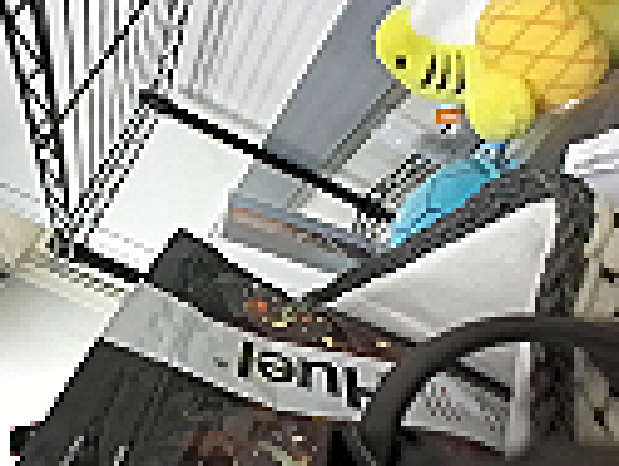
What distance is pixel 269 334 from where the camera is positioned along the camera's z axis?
241 millimetres

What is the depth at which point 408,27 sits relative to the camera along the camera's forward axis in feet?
1.403

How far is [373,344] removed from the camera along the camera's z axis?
10.35 inches

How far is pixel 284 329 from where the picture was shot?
0.814 feet

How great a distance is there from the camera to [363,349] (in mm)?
256

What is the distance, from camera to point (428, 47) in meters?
0.424

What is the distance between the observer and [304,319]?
26.1 centimetres
